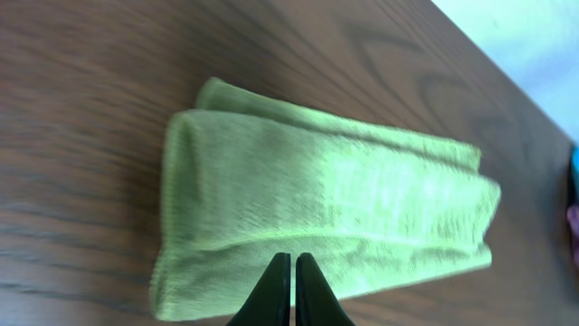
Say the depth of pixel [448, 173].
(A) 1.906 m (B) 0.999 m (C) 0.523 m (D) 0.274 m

D

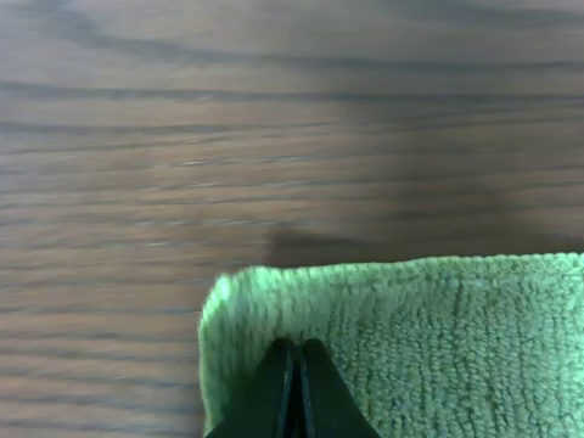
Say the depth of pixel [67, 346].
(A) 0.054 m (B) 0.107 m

B

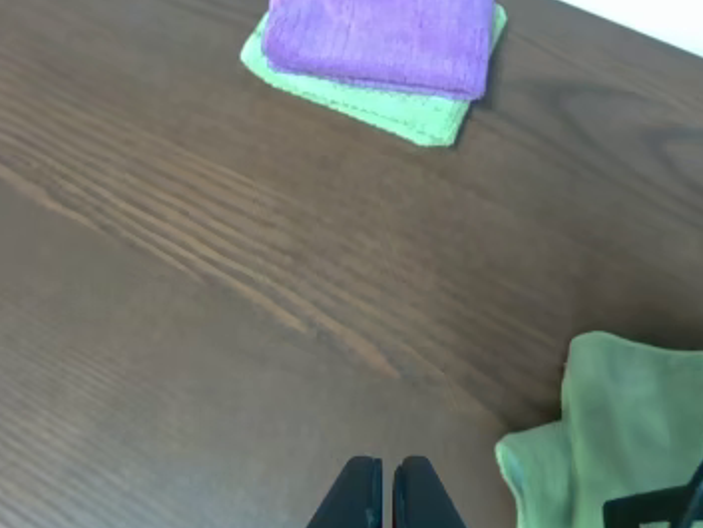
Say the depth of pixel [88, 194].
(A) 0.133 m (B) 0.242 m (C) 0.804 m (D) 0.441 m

D

